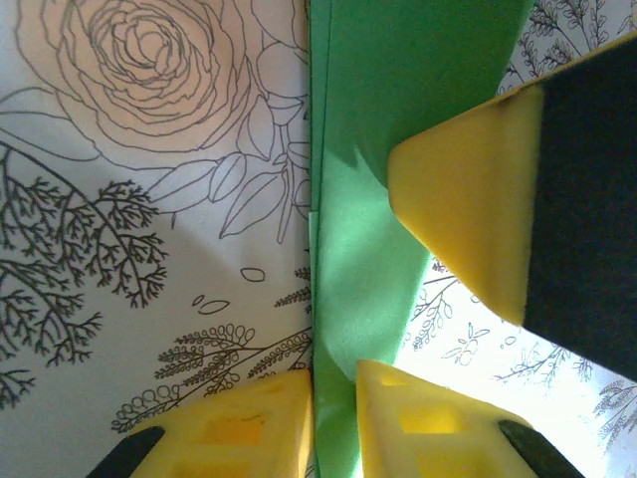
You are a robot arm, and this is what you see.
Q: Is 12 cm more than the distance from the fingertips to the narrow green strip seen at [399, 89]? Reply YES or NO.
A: YES
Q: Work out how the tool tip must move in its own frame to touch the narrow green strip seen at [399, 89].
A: 1.6 cm right, then 6.4 cm up, then 2.5 cm forward
